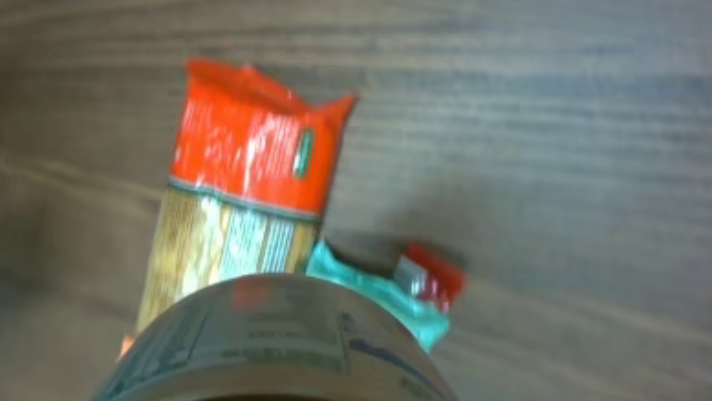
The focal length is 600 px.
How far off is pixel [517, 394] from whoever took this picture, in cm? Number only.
30.4
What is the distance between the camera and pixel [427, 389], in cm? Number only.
8.3
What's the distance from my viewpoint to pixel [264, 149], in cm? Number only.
28.9
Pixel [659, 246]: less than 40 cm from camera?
Yes
